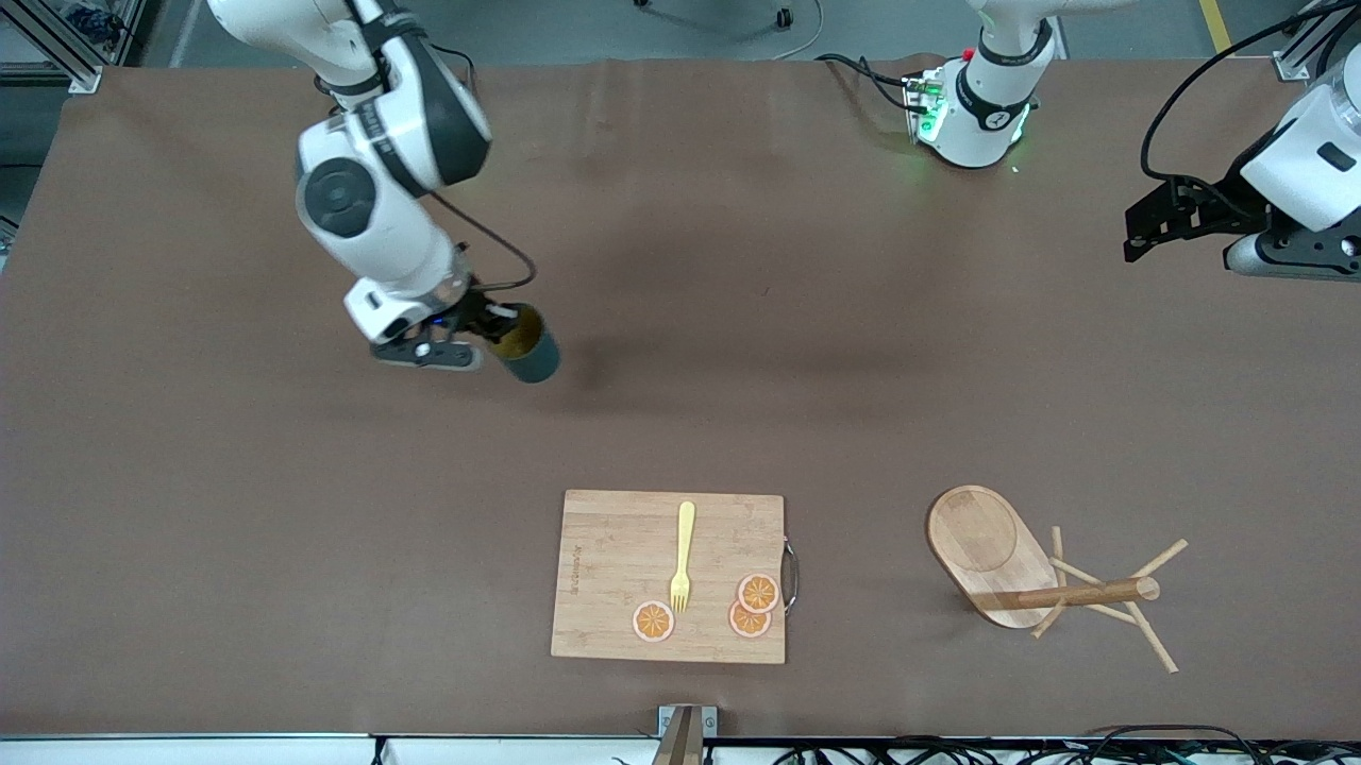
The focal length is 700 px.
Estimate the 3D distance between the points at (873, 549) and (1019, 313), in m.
0.48
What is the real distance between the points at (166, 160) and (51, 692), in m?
0.91
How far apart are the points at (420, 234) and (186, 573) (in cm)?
76.1
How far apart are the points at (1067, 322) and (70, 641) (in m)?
1.60
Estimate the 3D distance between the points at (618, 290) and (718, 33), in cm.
166.4
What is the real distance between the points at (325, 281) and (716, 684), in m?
0.93
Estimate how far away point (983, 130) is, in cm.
120.2
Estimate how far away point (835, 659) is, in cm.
98.8
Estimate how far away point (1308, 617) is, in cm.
98.9
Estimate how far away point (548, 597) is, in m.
1.02
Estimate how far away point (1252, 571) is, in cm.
101.4
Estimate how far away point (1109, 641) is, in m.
0.99
